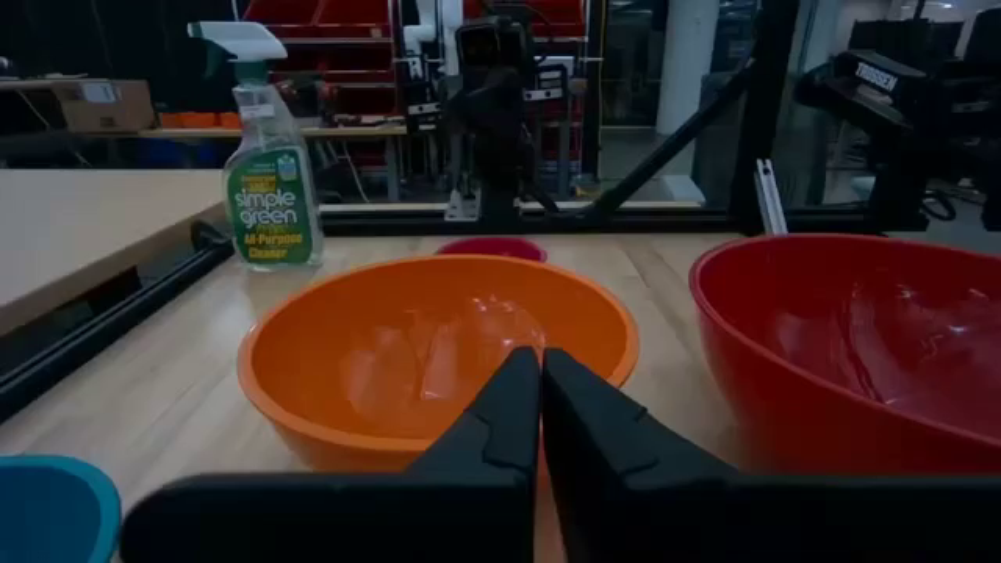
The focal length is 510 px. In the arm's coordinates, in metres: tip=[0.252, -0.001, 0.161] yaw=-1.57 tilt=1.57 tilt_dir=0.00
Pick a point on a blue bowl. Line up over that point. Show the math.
Blue bowl: pixel (60, 510)
Going straight down, the gripper lands: below the picture
Offset right in the picture ≈ -0.219 m
Offset up in the picture ≈ 0.086 m
Picture right, in the arm's axes = (cos(yaw), sin(yaw)) = (cos(-1.57), sin(-1.57)) = (0.001, -1.000)
Picture up, in the arm's axes = (-sin(yaw), cos(yaw)) = (1.000, 0.001)
Move = offset right × picture right + offset up × picture up = -0.219 × (0.001, -1.000) + 0.086 × (1.000, 0.001) = (0.086, 0.219) m
Goal = tip + move = (0.252, -0.001) + (0.086, 0.219) = (0.338, 0.218) m
Distance to move = √(0.086² + 0.219²) = 0.235 m
Already lined up (within 0.02 m)? 0.235 ≥ 0.02, so no
